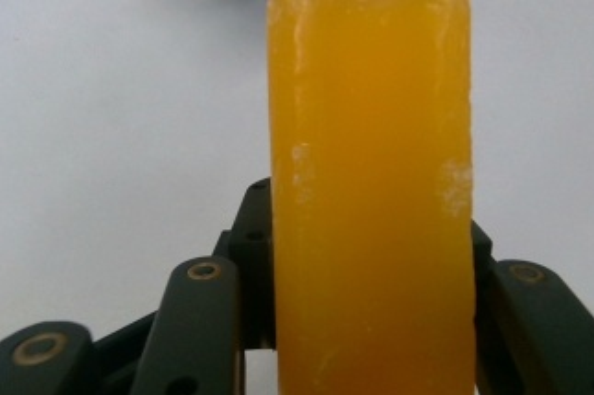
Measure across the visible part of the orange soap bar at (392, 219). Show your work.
Physical size: about 3.6 cm
Opposite edges: (275, 221), (469, 218)
Size in the image = sqrt((469 - 275)^2 + (221 - 218)^2) = 194 px
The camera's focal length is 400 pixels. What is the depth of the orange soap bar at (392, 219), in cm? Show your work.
Distance from the camera = focal length * physical size / size in the image = 400 * 3.6 / 194 = 7.4 cm
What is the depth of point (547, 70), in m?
0.21
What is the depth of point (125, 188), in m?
0.19
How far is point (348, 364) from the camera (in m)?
0.07
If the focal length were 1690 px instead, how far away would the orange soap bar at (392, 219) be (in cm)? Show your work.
Distance from the camera = focal length * physical size / size in the image = 1690 * 3.6 / 194 = 31.4 cm
